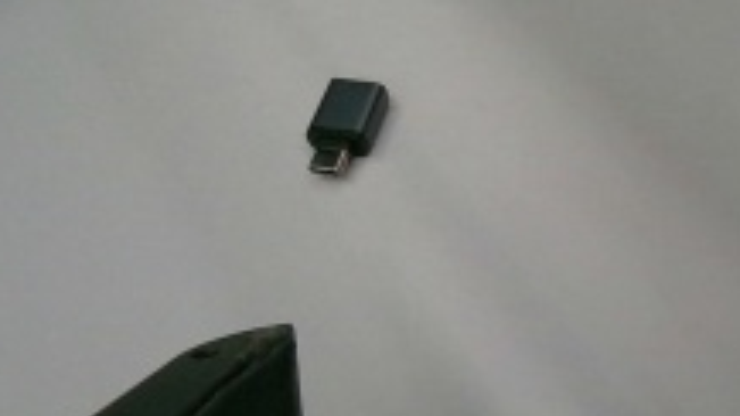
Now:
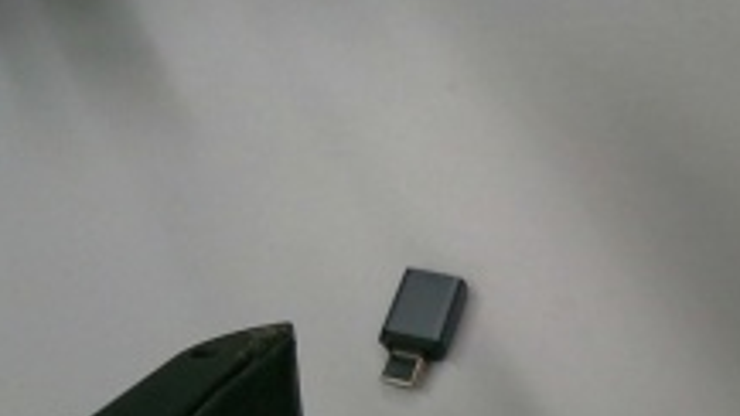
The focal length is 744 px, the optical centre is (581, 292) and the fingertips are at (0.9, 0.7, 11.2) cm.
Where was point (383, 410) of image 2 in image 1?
[311, 198]
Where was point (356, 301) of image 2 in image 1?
[284, 114]
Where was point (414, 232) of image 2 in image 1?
[340, 55]
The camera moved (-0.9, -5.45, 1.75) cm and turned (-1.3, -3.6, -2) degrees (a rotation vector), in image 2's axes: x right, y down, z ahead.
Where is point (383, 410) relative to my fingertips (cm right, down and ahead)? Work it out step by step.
Match in image 1: (311, 198)
Lens distortion: small
With the camera's turn undone = (311, 198) rotated by (1.3, 3.6, 2) degrees = (366, 174)
Shift in y = 174 - 410 = -236 px
Pixels from centre = 174 - 292 = -118 px
Depth = (focal length × move down - pixels from centre × move ahead) / shift = (744 × (-5.45) - (-118) × 1.75) / (-236) = (-4054.8 - (-206.5)) / (-236) = -3848.3 / (-236) = 16.3 cm
Right of the camera = (x - centre x) × depth / focal length = (383 - 581) × 16.3 / 744 = -4.3 cm
Down from the camera = (y - centre y) × depth / focal length = (410 - 292) × 16.3 / 744 = 2.6 cm
From the fingertips = (right, down, depth) - fingertips = (-4.3, 2.6, 16.3) - (0.9, 0.7, 11.2) = (-5.2, 1.9, 5.1) cm
Is that point where the fingertips would close? no
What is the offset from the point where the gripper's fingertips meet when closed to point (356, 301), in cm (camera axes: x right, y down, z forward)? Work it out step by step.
Match in image 1: (284, 114)
Lens distortion: small
With the camera's turn undone = (284, 114) rotated by (1.3, 3.6, 2) degrees = (342, 91)
Shift in y = 91 - 301 = -210 px
Pixels from centre = 91 - 292 = -201 px
Depth = (focal length × move down - pixels from centre × move ahead) / shift = (744 × (-5.45) - (-201) × 1.75) / (-210) = (-4054.8 - (-351.75)) / (-210) = -3703.05 / (-210) = 17.6 cm
Right of the camera = (x - centre x) × depth / focal length = (356 - 581) × 17.6 / 744 = -5.3 cm
Down from the camera = (y - centre y) × depth / focal length = (301 - 292) × 17.6 / 744 = 0.2 cm
From the fingertips = (right, down, depth) - fingertips = (-5.3, 0.2, 17.6) - (0.9, 0.7, 11.2) = (-6.2, -0.5, 6.4) cm
Is that point where the fingertips would close? no
